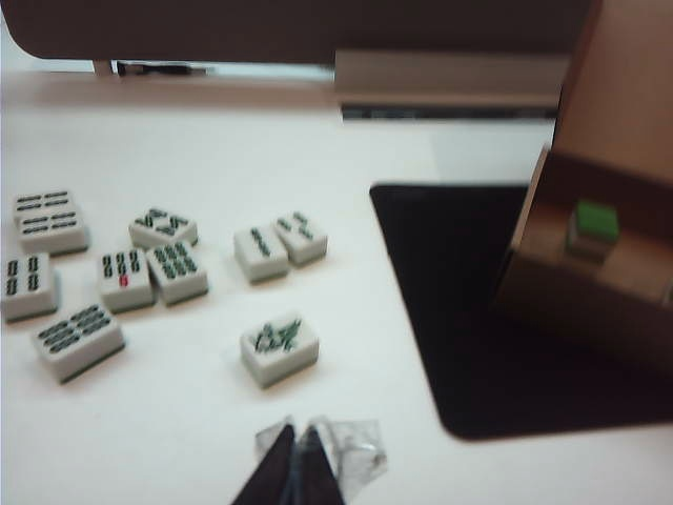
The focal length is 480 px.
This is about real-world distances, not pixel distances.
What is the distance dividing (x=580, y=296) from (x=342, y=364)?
175mm

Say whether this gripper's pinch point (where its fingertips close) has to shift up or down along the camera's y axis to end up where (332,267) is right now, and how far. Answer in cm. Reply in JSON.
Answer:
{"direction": "up", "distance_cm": 2.6}

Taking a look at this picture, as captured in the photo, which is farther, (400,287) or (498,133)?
(498,133)

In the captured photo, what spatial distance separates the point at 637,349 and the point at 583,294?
0.06 metres

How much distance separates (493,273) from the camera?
414 mm

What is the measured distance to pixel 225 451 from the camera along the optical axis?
274 millimetres

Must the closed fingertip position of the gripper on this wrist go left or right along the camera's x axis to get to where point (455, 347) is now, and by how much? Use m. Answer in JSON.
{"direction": "right", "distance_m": 0.089}

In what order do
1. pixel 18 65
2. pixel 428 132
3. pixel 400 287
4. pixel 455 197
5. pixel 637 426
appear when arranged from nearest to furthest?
pixel 637 426 → pixel 400 287 → pixel 455 197 → pixel 428 132 → pixel 18 65

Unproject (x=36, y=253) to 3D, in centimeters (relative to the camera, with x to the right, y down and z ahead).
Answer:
(-24.0, -0.1, 37.2)

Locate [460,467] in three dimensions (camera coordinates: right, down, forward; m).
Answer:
(0.067, 0.125, 0.280)

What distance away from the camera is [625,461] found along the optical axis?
0.29m

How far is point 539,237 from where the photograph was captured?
0.45 meters

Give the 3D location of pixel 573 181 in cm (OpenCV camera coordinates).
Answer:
(22.7, -7.2, 47.8)

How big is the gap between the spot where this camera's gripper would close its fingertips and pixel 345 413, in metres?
0.21

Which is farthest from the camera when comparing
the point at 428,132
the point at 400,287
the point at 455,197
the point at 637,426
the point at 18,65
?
the point at 18,65

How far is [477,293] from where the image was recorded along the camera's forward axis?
0.39m

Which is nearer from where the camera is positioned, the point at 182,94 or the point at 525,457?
the point at 525,457

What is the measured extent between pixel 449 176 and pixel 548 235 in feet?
0.43

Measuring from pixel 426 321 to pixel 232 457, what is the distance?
167 mm

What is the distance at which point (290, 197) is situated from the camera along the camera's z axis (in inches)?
18.93

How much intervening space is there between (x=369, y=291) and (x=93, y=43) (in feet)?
1.78

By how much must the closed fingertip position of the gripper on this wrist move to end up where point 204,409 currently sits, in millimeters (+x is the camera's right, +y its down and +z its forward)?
(-77, 57, 197)

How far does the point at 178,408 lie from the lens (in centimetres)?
29.1

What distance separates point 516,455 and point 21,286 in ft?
1.12

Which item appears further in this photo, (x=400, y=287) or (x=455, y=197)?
(x=455, y=197)

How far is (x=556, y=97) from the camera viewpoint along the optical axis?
748 mm

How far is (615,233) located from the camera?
39.1 centimetres
